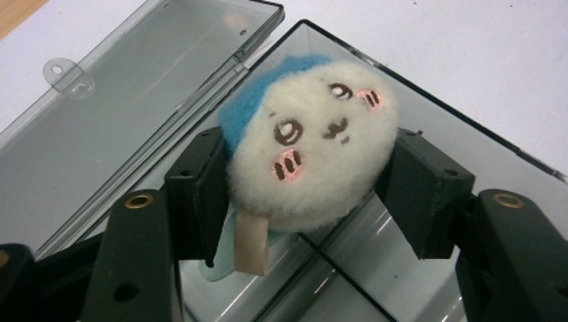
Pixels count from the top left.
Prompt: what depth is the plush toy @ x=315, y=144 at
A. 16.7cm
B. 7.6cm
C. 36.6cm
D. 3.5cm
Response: B.

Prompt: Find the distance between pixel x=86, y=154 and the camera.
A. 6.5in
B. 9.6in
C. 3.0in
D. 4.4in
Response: A.

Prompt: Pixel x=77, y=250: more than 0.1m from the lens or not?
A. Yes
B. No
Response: B.

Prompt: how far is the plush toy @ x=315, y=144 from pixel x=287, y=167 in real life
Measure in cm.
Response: 1.0cm

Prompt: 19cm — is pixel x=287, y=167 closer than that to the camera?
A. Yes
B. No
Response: A.

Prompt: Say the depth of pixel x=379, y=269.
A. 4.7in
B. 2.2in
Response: A.

